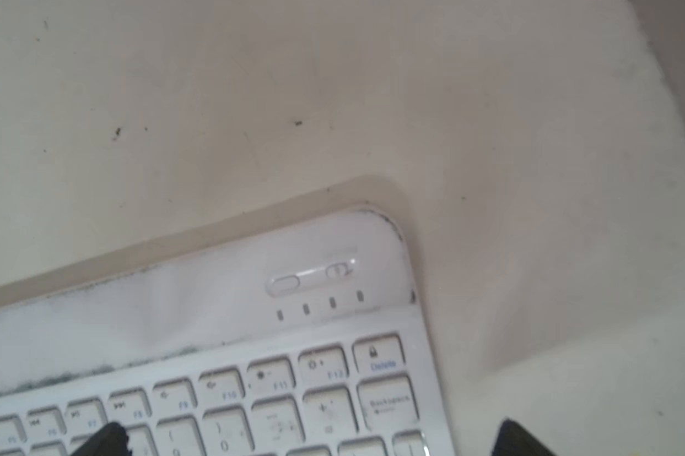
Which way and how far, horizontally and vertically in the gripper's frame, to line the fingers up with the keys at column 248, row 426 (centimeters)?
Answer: 2.3 centimeters to the left / 3.1 centimeters down
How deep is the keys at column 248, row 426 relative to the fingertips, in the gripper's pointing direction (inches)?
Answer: around 1.0 inches
